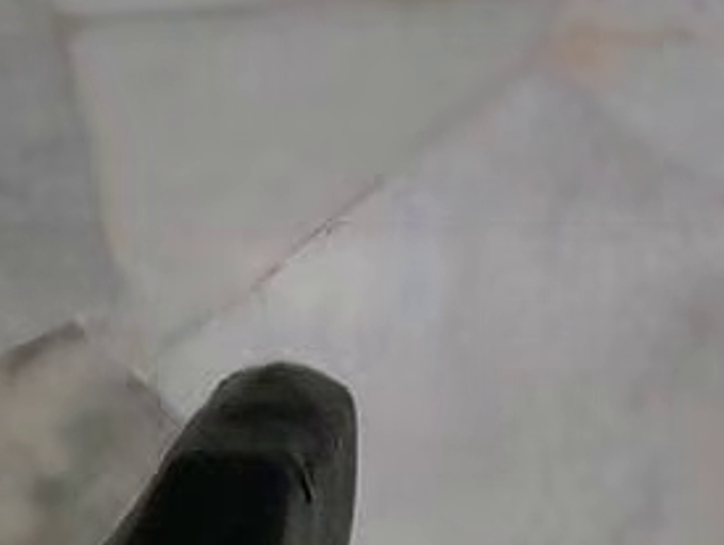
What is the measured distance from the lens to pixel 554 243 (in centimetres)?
64.2

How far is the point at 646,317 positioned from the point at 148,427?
1.096ft

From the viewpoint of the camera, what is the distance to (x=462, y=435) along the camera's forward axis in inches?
25.95

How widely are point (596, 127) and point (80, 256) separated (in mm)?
350

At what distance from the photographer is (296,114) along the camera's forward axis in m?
0.70

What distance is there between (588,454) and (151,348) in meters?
0.29

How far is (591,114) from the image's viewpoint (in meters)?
0.64

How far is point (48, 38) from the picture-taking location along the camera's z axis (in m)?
0.75

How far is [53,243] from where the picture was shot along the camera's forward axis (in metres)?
0.75

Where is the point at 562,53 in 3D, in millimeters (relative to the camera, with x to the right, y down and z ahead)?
(120, -129, 642)

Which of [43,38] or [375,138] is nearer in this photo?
[375,138]

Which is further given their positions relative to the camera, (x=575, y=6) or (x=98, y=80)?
(x=98, y=80)

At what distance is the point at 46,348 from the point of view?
0.76m

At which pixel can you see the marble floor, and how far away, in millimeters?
(443, 114), 665 millimeters

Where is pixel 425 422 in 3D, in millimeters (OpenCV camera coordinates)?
(40, 94, 667)

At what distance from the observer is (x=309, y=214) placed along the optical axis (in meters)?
0.69

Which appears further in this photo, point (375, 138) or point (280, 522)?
point (375, 138)

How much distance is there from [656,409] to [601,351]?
0.156 feet
